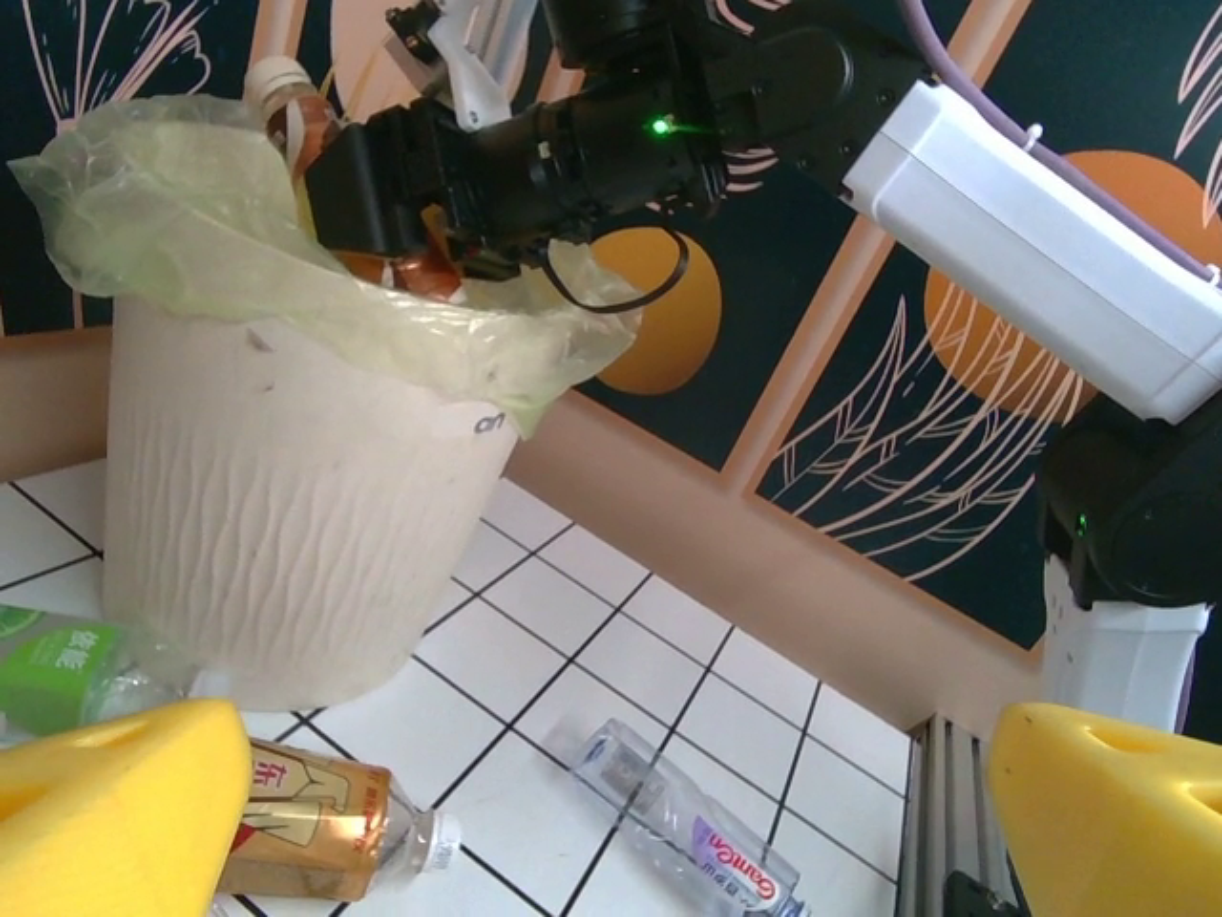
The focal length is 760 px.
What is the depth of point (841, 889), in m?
0.54
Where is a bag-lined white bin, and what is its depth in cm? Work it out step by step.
Location: (316, 425)
Edges: (52, 258), (470, 533)
Size in the image = √((470 - 52)² + (533 - 258)²) = 500 px
True size ≈ 26.2 cm
Depth = focal length × true size / size in the image = 760 × 26.2 / 500 = 39.8 cm
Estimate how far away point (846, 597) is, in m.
0.79
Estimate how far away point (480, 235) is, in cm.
35.7
